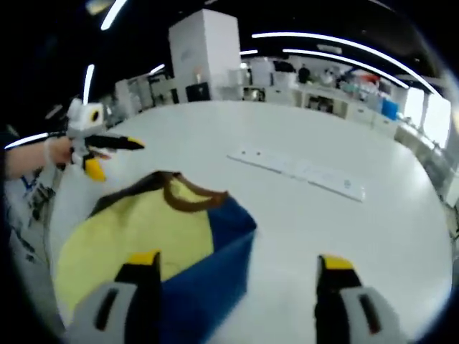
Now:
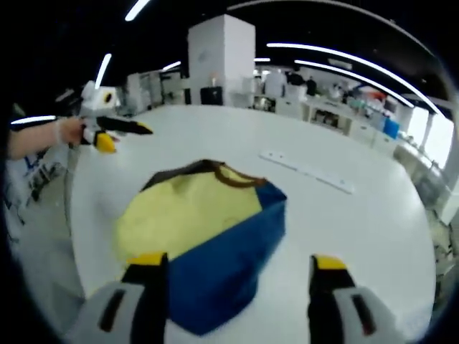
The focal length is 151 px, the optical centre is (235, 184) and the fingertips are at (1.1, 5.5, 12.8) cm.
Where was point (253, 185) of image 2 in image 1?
[206, 206]
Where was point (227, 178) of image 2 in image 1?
[176, 197]
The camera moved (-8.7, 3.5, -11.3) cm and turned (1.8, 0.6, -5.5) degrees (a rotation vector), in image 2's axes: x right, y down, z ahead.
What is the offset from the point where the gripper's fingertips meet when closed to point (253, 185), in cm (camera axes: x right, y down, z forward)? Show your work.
In image 1: (206, 206)
Lens distortion: small
With the camera's turn undone = (206, 206) rotated by (-1.8, -0.6, 5.5) degrees = (202, 208)
Parallax in x = 202 − 253 = -51 px
Pixels from centre = 202 − 235 = -33 px
Depth = (focal length × move right − pixels from centre × move ahead) / parallax = (151 × (-8.7) − (-33) × (-11.3)) / (-51) = (-1313.7 − 372.9) / (-51) = -1686.6 / (-51) = 33.1 cm
Right of the camera = (x − centre x) × depth / focal length = (253 − 235) × 33.1 / 151 = 3.9 cm
Down from the camera = (y − centre y) × depth / focal length = (185 − 184) × 33.1 / 151 = 0.2 cm
From the fingertips = (right, down, depth) − fingertips = (3.9, 0.2, 33.1) − (1.1, 5.5, 12.8) = (2.8, -5.3, 20.3) cm
If I closed now, would that point be between the fingertips? no
